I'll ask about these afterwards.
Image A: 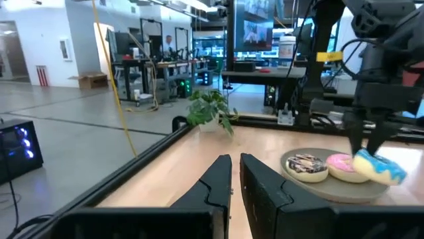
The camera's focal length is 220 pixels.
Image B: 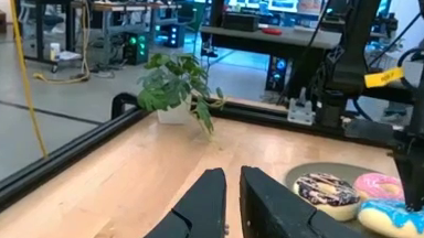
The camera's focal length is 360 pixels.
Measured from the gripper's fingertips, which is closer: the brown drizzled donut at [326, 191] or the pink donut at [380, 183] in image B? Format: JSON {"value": "brown drizzled donut"}
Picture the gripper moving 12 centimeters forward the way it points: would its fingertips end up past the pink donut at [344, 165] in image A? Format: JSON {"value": false}
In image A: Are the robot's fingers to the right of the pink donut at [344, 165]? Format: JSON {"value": false}
